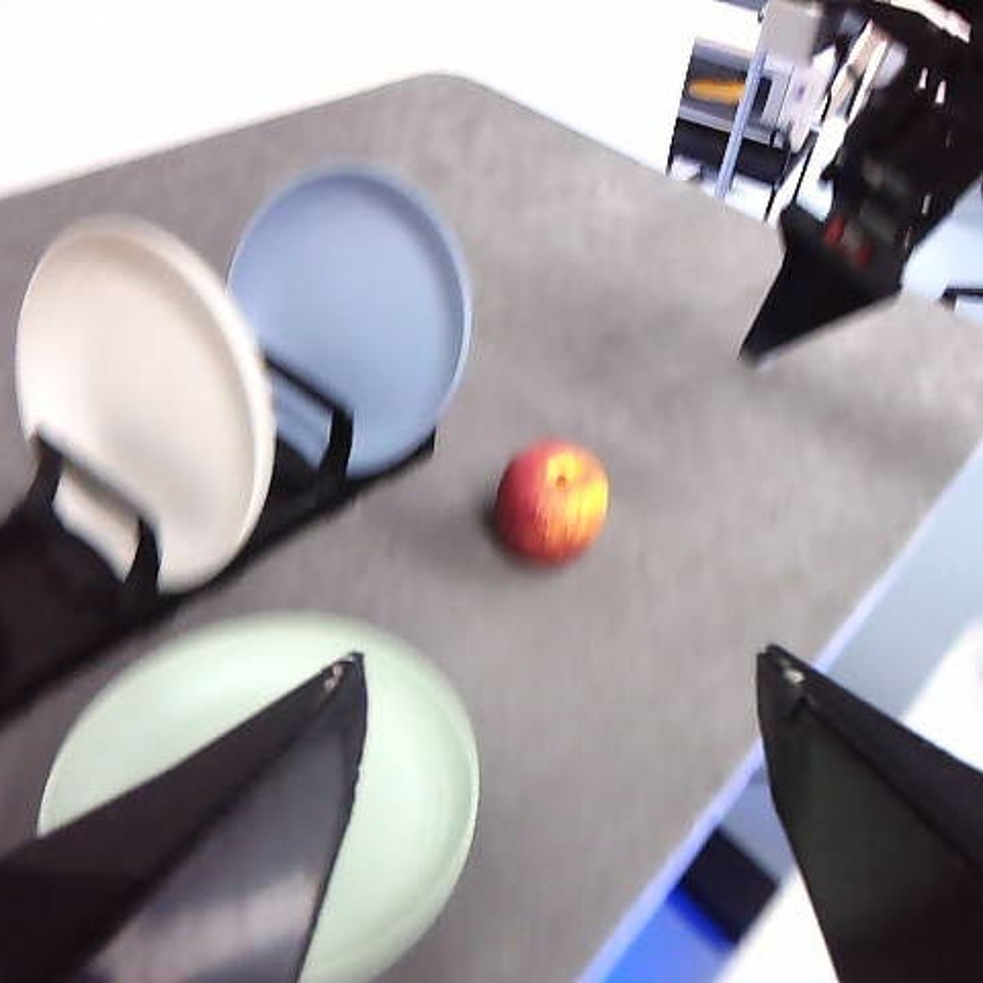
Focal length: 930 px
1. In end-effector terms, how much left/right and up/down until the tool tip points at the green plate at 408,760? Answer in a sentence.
To face the green plate at 408,760 head-on, the hand should translate 3.2 inches left and 9.1 inches down.
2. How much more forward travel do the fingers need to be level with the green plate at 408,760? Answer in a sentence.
Looking down the gripper's axis, the fingertips are behind the green plate at 408,760 by 11.5 inches.
